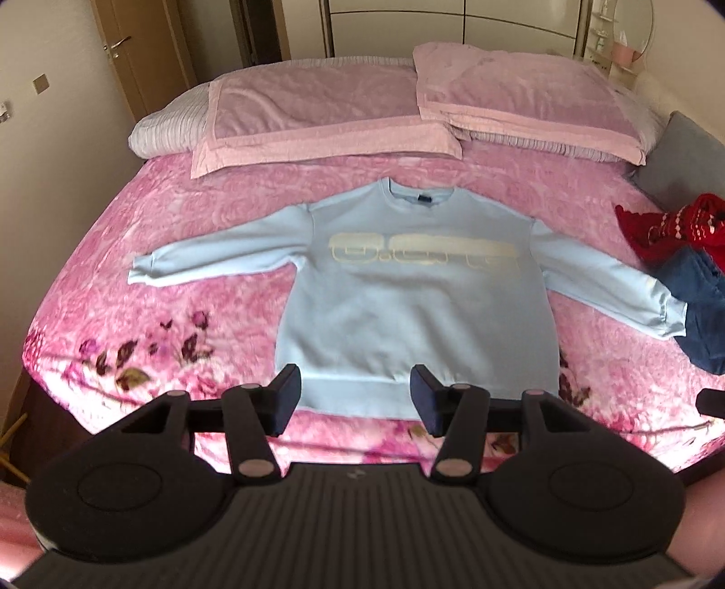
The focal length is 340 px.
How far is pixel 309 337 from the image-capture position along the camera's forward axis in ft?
1.727

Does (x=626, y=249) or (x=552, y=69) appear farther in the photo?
(x=552, y=69)

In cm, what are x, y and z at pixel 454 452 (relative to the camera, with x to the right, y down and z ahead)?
(2.2, 3.6, 6.6)

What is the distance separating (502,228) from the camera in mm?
677

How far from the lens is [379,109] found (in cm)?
79.7

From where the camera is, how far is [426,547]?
4.1 cm

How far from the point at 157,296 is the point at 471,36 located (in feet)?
7.493

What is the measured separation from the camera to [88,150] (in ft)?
4.360

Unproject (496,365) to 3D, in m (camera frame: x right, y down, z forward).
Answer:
(0.215, 0.116, 0.474)

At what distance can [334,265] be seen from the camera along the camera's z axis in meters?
0.629

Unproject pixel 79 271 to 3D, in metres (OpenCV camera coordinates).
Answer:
(-0.714, -0.045, 0.662)

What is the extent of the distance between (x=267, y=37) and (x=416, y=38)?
6.210ft

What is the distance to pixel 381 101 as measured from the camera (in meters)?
0.805

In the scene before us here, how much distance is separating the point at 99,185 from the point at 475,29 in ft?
8.284

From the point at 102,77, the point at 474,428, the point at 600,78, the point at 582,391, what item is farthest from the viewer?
the point at 102,77

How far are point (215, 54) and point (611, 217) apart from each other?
3633 millimetres

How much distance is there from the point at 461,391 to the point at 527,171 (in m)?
0.909

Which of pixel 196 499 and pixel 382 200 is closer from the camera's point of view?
pixel 196 499

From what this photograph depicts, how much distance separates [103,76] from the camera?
4.035ft

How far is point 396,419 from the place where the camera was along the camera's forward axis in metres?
0.442

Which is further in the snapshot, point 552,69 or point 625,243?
point 552,69

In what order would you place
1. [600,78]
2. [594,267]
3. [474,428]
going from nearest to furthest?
[474,428] → [594,267] → [600,78]

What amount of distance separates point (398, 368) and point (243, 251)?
397 mm
